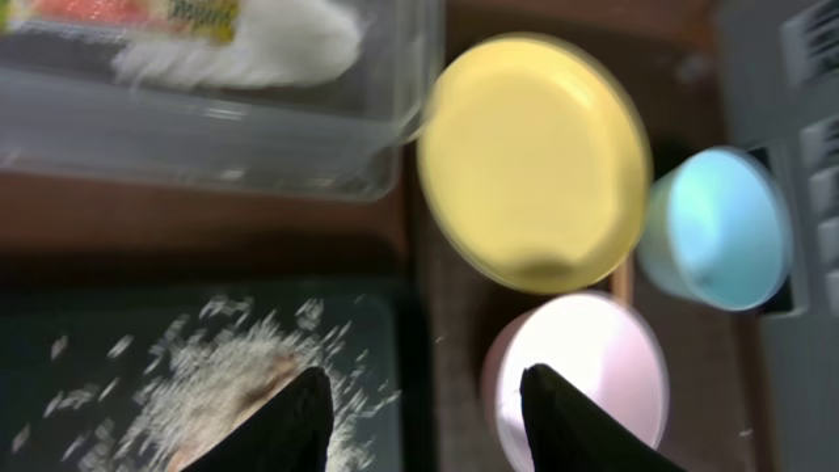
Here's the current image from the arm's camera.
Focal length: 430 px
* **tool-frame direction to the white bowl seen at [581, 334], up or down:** Down.
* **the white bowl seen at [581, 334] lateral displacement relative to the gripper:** 11 cm right.
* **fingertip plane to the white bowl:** 15 cm.
